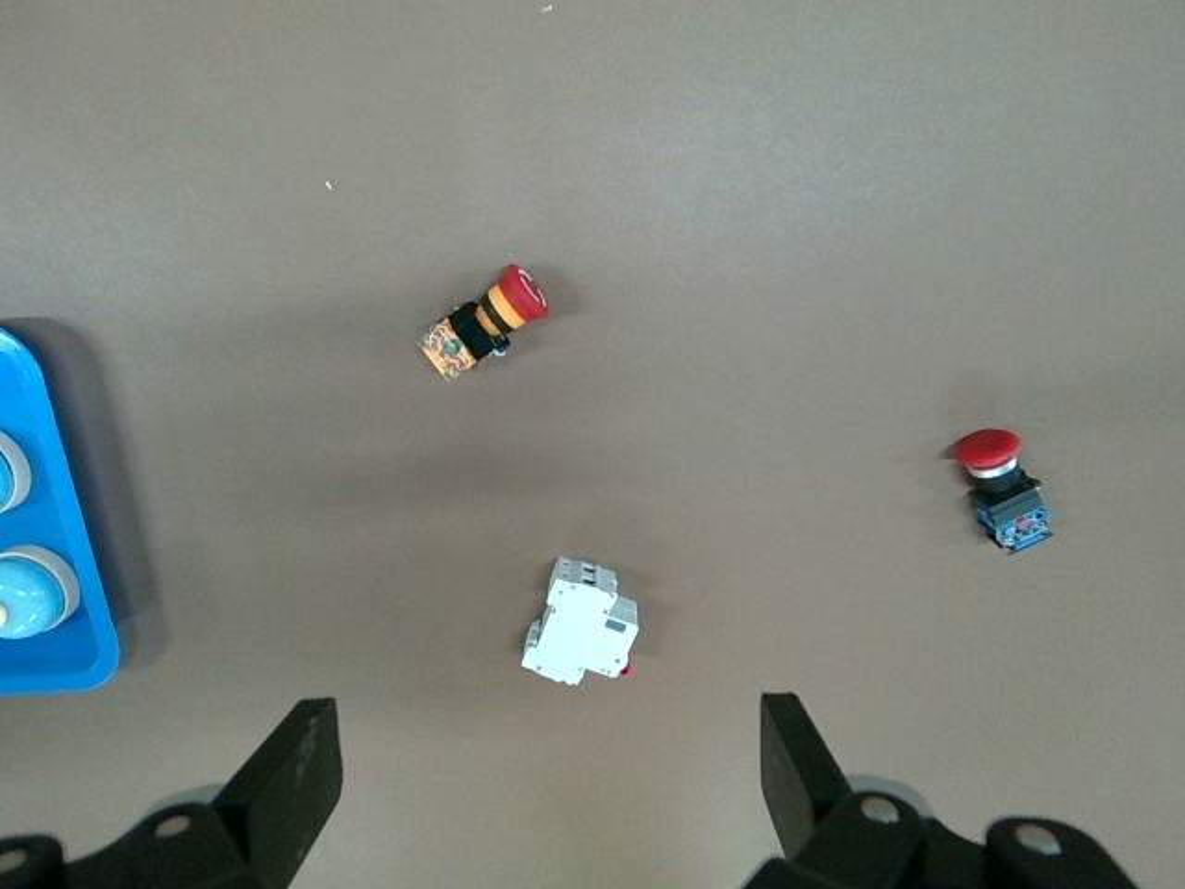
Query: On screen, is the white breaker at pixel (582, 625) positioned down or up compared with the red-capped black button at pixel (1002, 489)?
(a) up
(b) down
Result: b
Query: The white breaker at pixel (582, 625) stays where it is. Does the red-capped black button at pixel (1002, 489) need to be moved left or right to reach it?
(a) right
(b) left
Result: b
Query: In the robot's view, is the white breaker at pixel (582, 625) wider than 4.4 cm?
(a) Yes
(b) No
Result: a
